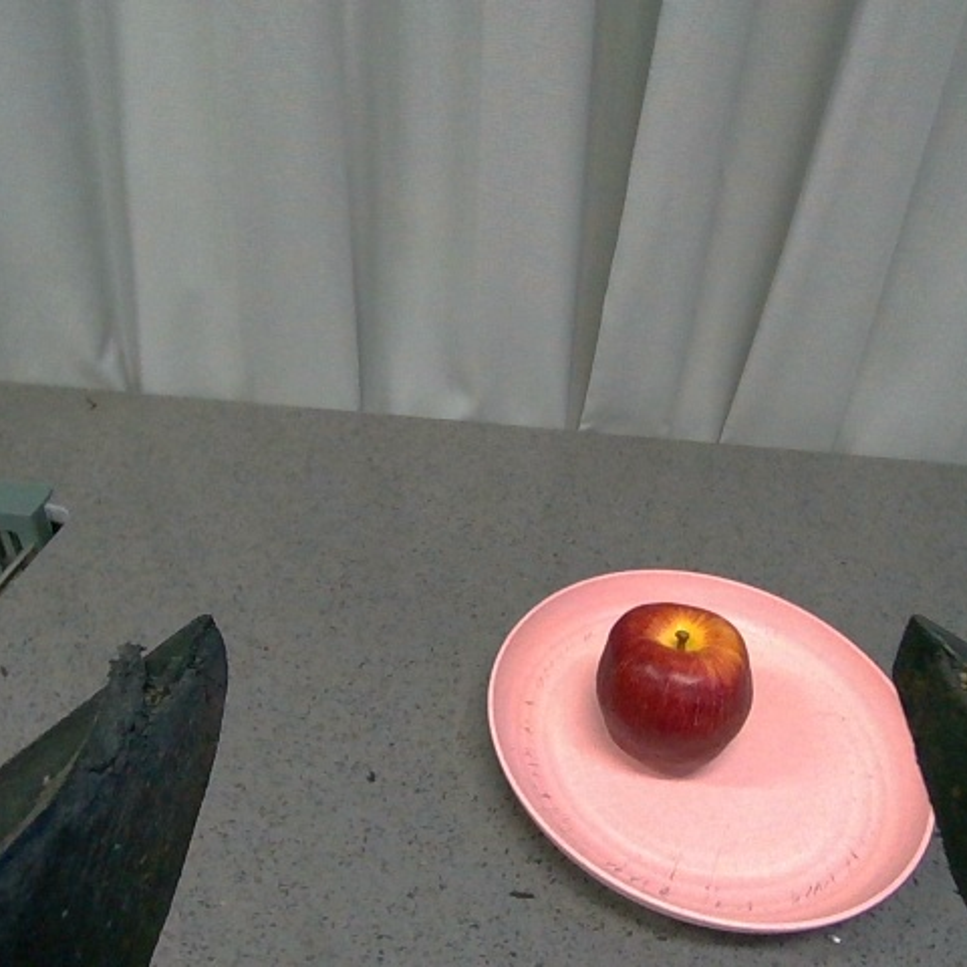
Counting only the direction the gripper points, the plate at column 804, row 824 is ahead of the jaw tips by 18.0 centimetres.
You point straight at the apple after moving 8.2 centimetres right and 19.4 centimetres down.
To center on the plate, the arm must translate right.
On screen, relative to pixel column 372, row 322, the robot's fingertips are lower.
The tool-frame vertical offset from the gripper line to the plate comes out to 27.0 centimetres down.
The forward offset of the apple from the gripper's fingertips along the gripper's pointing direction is 20.6 centimetres.
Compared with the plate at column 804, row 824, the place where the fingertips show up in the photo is higher.
